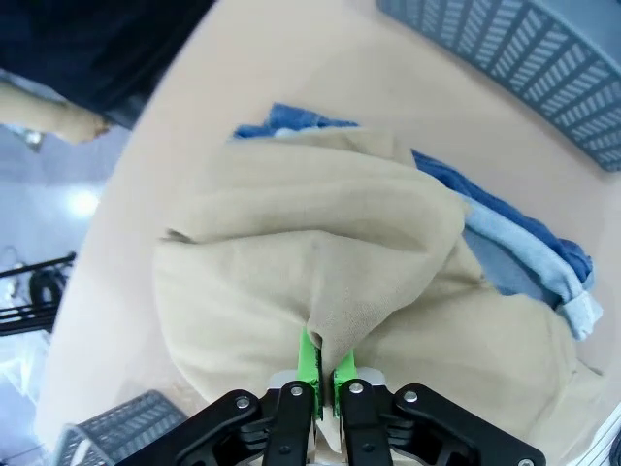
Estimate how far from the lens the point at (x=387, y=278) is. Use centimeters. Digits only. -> 12.8
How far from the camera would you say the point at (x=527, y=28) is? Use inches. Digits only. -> 6.4
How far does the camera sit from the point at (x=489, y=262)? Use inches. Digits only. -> 7.9
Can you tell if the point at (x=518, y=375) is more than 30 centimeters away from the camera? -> No.
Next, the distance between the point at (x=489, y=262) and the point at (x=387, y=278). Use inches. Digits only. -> 4.4
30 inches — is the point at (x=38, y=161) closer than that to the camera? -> No.
